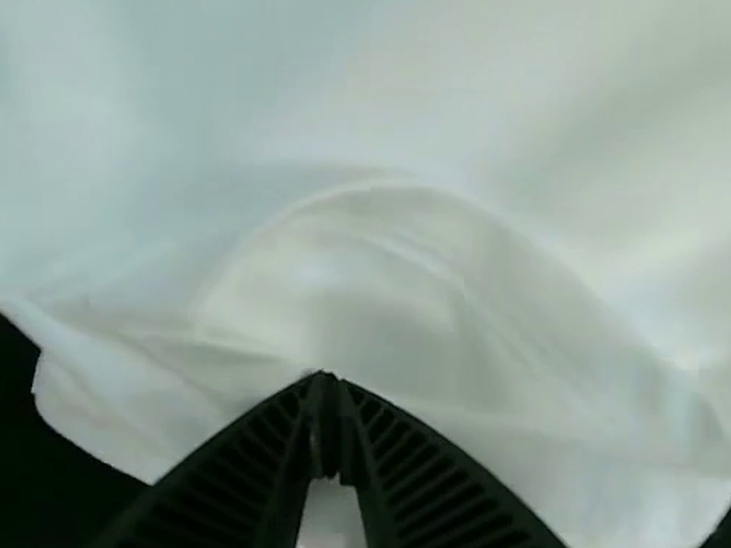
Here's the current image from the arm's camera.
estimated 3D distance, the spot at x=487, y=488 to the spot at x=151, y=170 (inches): 3.3
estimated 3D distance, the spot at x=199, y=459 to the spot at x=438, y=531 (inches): 1.5
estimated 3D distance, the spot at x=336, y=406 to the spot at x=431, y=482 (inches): 1.2
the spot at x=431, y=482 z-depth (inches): 3.9
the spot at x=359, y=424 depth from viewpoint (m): 0.114
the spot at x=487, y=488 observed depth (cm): 9.8
